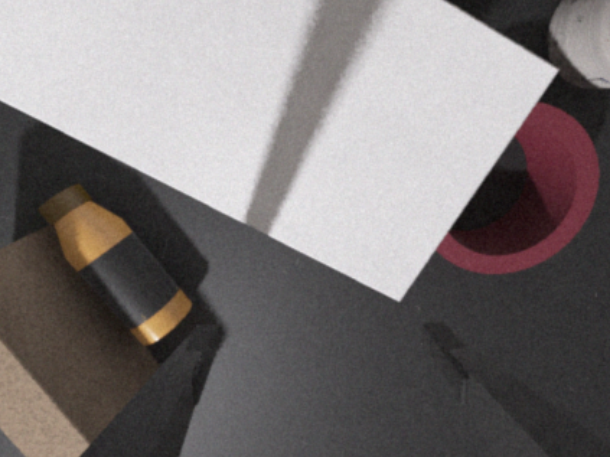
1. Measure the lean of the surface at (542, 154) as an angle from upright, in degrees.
0 degrees
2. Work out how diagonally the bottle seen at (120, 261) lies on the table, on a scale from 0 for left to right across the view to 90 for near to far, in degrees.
56 degrees
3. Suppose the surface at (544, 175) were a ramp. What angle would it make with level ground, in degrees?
90 degrees
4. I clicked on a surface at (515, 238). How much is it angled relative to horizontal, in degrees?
90 degrees
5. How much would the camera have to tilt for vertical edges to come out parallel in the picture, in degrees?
72 degrees
